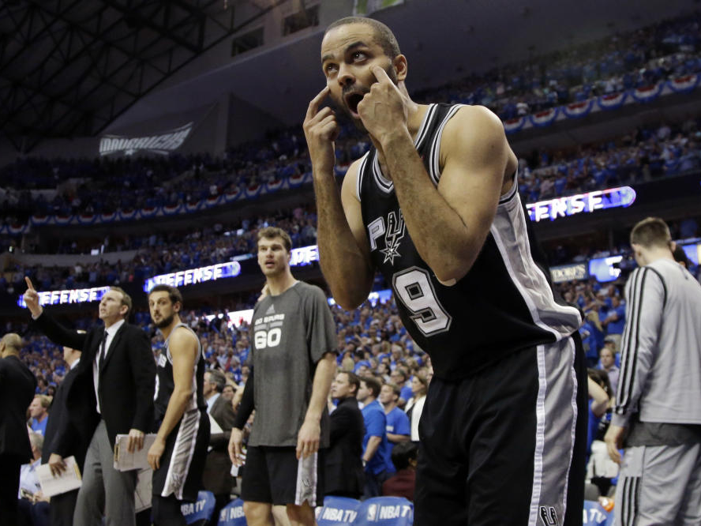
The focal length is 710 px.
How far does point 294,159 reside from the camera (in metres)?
32.9

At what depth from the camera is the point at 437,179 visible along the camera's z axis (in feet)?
5.92

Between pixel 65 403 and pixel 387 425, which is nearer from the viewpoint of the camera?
pixel 65 403

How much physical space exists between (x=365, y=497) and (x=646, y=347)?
406 centimetres

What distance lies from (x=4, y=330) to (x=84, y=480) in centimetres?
3299

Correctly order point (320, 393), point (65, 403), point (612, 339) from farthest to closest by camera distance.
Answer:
point (612, 339) → point (65, 403) → point (320, 393)

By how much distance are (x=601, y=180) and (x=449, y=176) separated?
20.5 meters

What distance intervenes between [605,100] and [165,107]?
22962 millimetres

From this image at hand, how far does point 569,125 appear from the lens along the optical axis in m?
25.0

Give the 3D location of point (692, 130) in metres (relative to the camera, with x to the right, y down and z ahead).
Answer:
(10.78, -4.17, 22.31)

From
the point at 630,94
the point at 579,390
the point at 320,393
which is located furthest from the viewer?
the point at 630,94

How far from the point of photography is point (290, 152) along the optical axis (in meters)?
33.9

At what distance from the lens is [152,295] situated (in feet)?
15.4

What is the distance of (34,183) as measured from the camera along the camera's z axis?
37.5 m

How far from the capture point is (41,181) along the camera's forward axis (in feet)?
123

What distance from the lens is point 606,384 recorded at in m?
5.78

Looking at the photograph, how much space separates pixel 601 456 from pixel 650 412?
8.07ft

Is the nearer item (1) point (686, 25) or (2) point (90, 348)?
(2) point (90, 348)

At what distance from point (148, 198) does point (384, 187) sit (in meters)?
34.8

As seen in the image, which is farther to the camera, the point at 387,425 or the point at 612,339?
the point at 612,339

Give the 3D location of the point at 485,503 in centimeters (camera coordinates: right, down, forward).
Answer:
(32, 57, 169)

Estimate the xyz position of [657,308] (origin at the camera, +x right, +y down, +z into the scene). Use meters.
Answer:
(1.44, 0.21, 3.32)

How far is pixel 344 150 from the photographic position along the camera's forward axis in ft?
96.7
